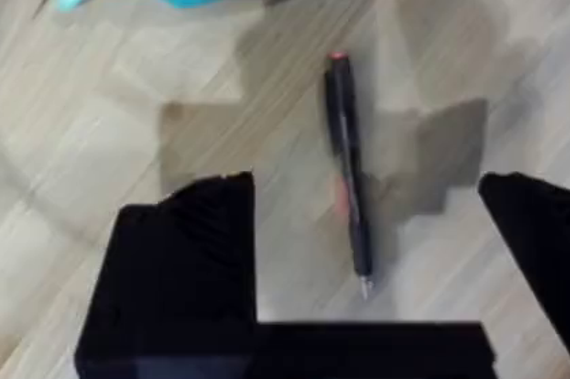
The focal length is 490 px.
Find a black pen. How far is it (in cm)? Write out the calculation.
Location: (340, 112)
Opposite edges: (335, 53), (358, 276)
Apparent span = sqrt((358 - 335)^2 + (276 - 53)^2) = 224 px
Real span ≈ 12.9 cm
Depth = focal length * real span / apparent span = 490 * 12.9 / 224 = 28.2 cm
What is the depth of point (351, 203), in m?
0.280
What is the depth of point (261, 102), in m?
0.271
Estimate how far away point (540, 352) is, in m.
0.325
